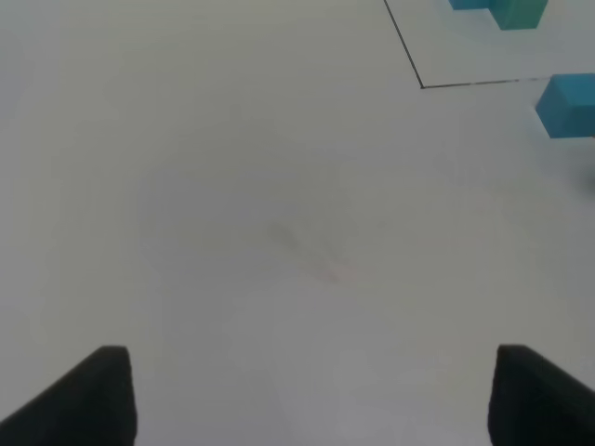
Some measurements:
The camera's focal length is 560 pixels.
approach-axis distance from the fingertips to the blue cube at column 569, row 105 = 38.2 centimeters.
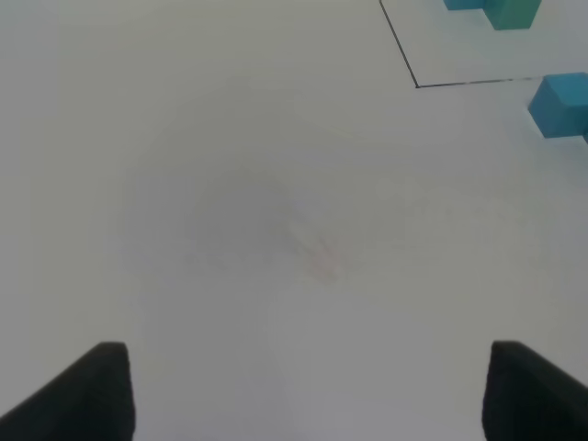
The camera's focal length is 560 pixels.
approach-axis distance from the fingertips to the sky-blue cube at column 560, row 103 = 38.6 centimeters.
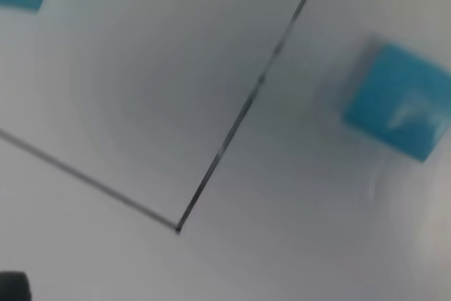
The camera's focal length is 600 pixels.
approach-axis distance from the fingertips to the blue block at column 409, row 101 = 13.8 centimeters.
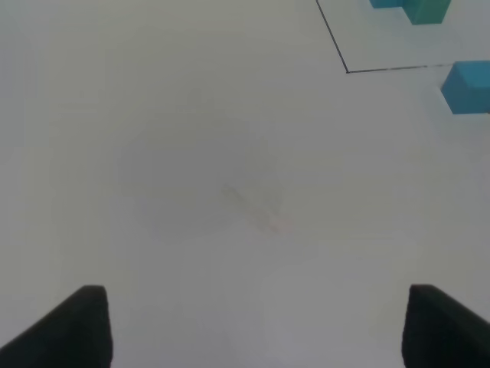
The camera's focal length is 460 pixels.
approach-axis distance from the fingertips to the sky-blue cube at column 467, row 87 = 38.5 centimeters.
